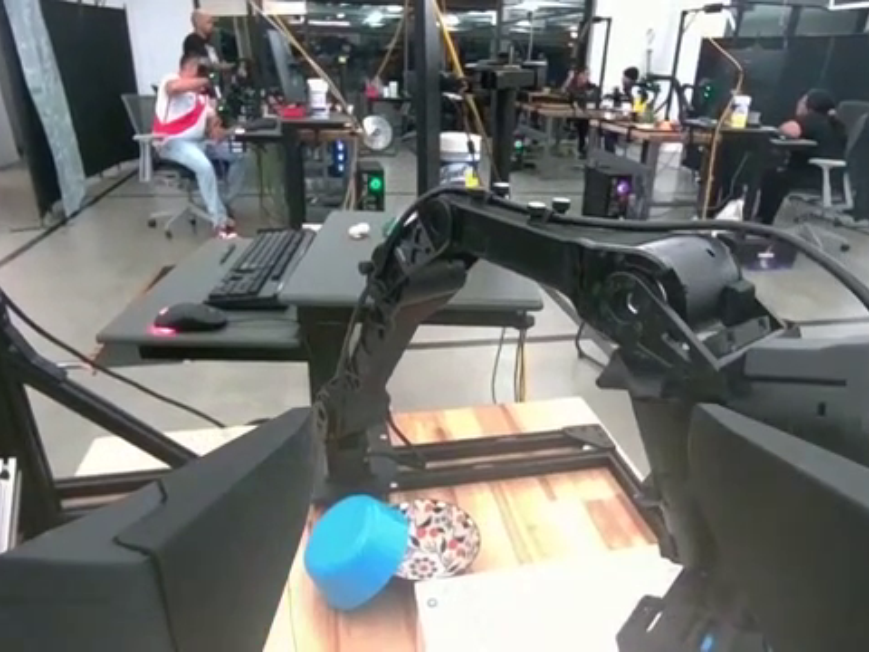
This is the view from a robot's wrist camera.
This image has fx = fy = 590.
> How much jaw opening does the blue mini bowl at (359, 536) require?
About 105 millimetres.
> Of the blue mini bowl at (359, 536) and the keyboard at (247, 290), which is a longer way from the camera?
The keyboard.
